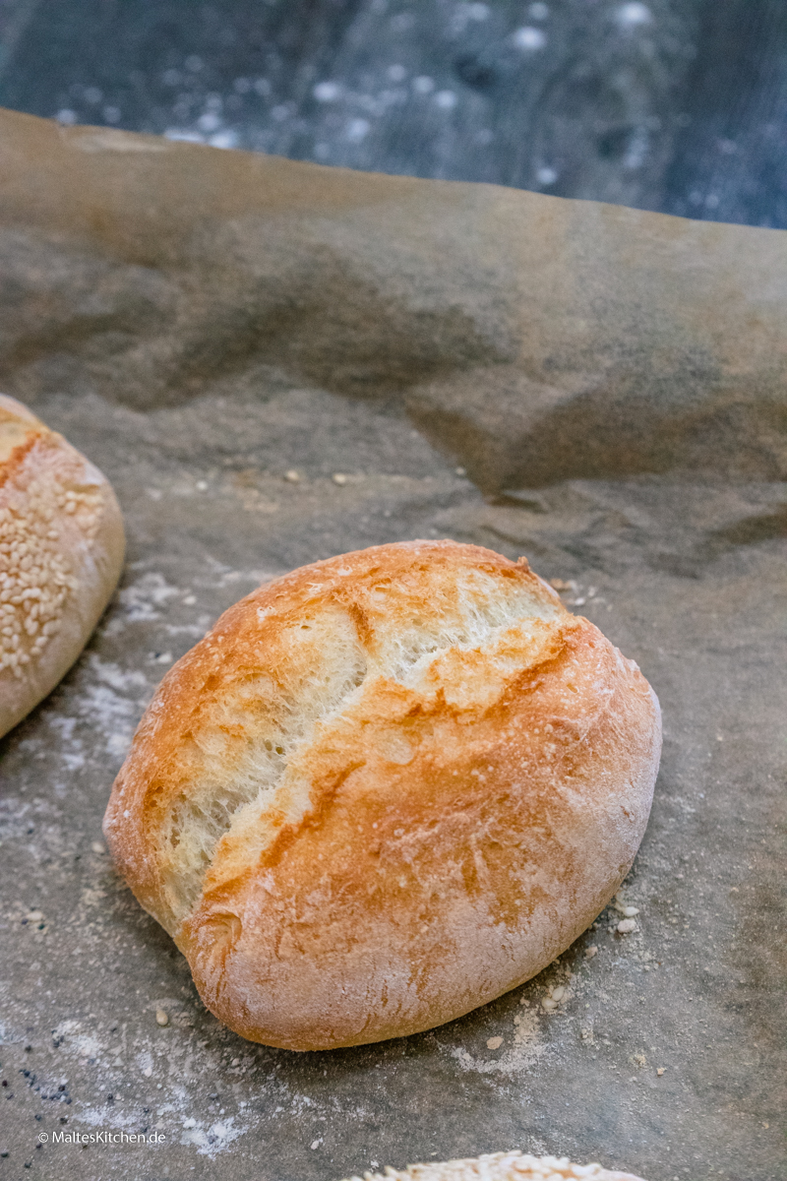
width of the bread roll at [383, 791] in scene:
9.3cm
